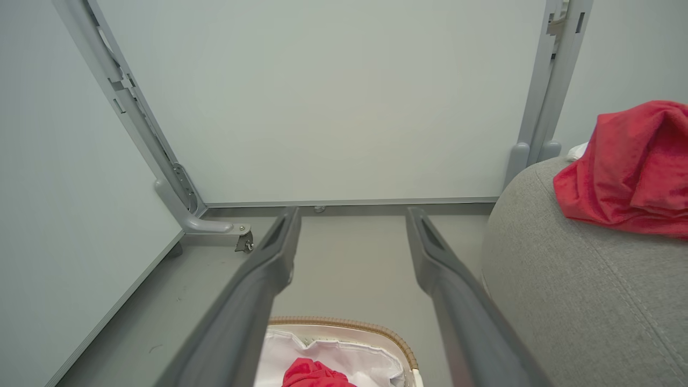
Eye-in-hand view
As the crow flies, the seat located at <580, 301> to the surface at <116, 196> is 78.6 cm.
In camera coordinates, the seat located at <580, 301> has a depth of 22.3 cm.
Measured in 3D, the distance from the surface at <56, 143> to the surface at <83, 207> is 12.7 cm.
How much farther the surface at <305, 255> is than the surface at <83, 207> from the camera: 19.2 cm.
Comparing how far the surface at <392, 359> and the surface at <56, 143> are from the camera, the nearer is the surface at <392, 359>.
